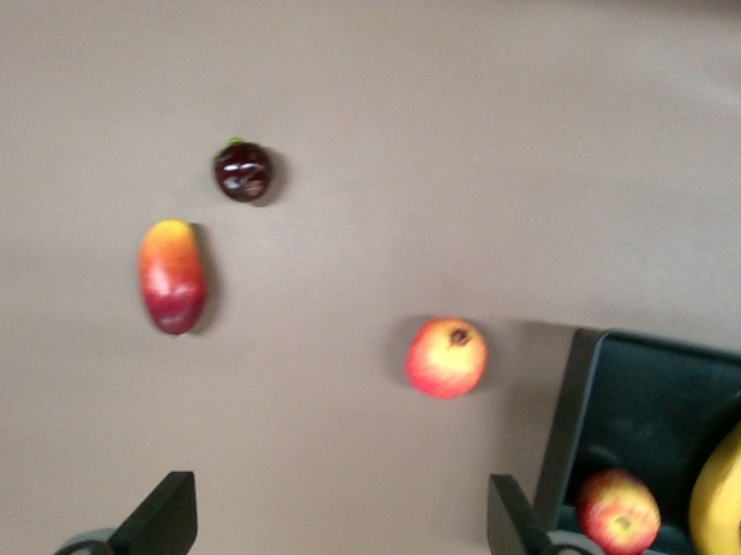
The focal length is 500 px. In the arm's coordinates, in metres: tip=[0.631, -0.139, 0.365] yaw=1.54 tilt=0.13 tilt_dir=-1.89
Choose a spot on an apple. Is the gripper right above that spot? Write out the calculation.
Apple: pixel (447, 358)
Where the gripper would land: (407, 352)
Error right in the image ≈ 0.041 m
Error up in the image ≈ 0.005 m
Image right, in the arm's axes = (cos(yaw), sin(yaw)) = (cos(1.54), sin(1.54)) = (0.031, 1.000)
Image up, in the arm's axes = (-sin(yaw), cos(yaw)) = (-1.000, 0.031)
Move = error right · image right + error up · image up = 0.041 · (0.031, 1.000) + 0.005 · (-1.000, 0.031) = (-0.004, 0.041) m
Goal = tip + move = (0.631, -0.139) + (-0.004, 0.041) = (0.627, -0.098) m
Distance to move = √((-0.004)² + 0.041²) = 0.041 m
Lined up (within 0.02 m)? 0.041 ≥ 0.02, so no
